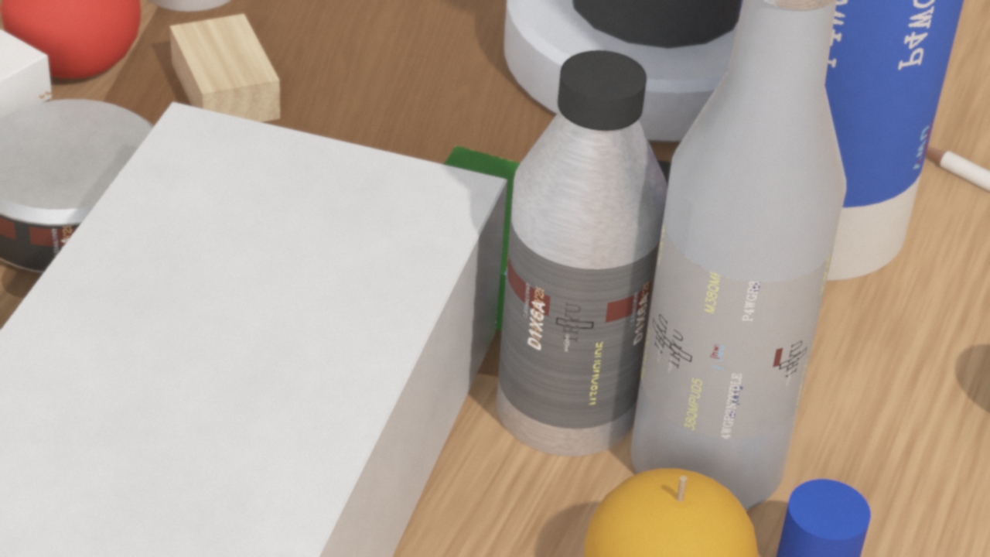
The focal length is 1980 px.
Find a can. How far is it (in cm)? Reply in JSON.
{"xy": [58, 172], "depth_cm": 82.2}
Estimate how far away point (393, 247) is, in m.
0.726
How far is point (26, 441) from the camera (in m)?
0.641
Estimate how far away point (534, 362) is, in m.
0.738
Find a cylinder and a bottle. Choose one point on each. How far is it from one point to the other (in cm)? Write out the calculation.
Cylinder: pixel (824, 521), depth ~ 70.5 cm
Bottle: pixel (582, 264), depth ~ 70.0 cm
Gap in the image plane ~ 12.6 cm
Depth gap = 70.5 - 70.0 = 0.5 cm
Distance = sqrt(gap in the image plane**2 + depth gap**2) = sqrt(12.6**2 + 0.5**2) = 12.6 cm
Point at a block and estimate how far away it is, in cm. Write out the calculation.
Position in the image: (225, 68)
Opposite edges: (179, 80), (270, 64)
Span in pixels = sqrt((270 - 179)**2 + (80 - 64)**2) = 92 px
Real span ~ 4.5 cm
Distance from the camera = focal length * real span / span in pixels = 1980 * 4.5 / 92 = 96.8 cm
